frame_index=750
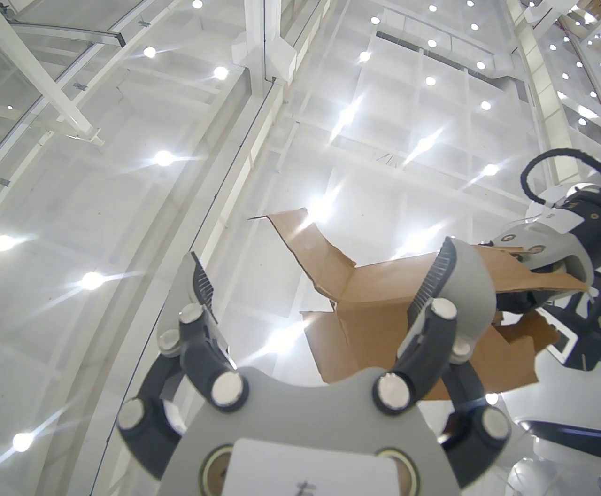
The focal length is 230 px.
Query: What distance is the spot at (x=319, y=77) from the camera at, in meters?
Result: Roughly 4.66 m.
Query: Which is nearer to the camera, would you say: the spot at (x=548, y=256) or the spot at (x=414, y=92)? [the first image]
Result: The spot at (x=548, y=256).
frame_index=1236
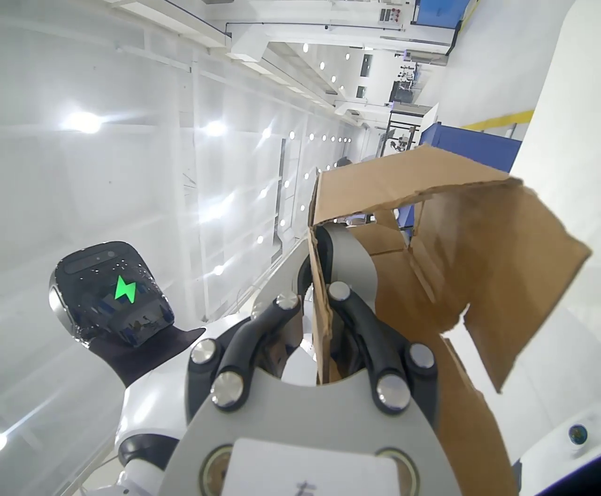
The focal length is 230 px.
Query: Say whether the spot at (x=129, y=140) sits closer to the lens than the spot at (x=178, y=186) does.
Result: Yes.
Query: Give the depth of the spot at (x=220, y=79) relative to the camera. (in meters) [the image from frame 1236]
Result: Roughly 4.01 m.
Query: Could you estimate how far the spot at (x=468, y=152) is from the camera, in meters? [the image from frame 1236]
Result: Roughly 1.14 m.
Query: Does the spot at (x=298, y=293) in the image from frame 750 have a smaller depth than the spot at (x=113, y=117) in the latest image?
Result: No.
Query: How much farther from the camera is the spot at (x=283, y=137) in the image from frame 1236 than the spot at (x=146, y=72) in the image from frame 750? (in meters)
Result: 2.38 m.
